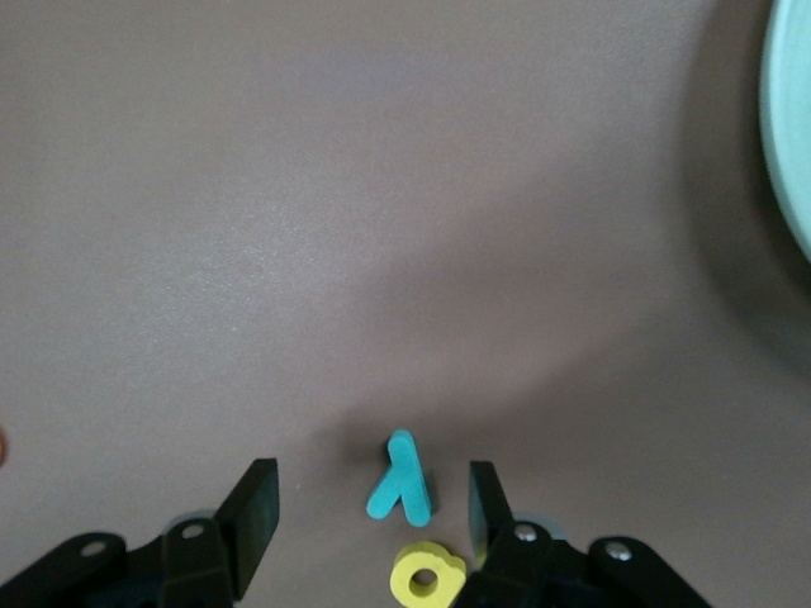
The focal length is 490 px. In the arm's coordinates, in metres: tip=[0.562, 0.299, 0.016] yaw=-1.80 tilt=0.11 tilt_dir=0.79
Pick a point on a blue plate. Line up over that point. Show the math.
Blue plate: pixel (787, 56)
Spot straight below the gripper: (383, 464)
Gap right in the picture ≈ 0.123 m
Gap up in the picture ≈ 0.132 m
Picture right, in the arm's axes = (cos(yaw), sin(yaw)) = (cos(-1.80), sin(-1.80)) = (-0.227, -0.974)
Picture up, in the arm's axes = (-sin(yaw), cos(yaw)) = (0.974, -0.227)
Move = gap right × picture right + gap up × picture up = 0.123 × (-0.227, -0.974) + 0.132 × (0.974, -0.227) = (0.101, -0.150) m
Goal = tip + move = (0.562, 0.299) + (0.101, -0.150) = (0.663, 0.149) m
Distance to move = √(0.101² + (-0.150)²) = 0.181 m
Already lined up (within 0.02 m)? 0.181 ≥ 0.02, so no
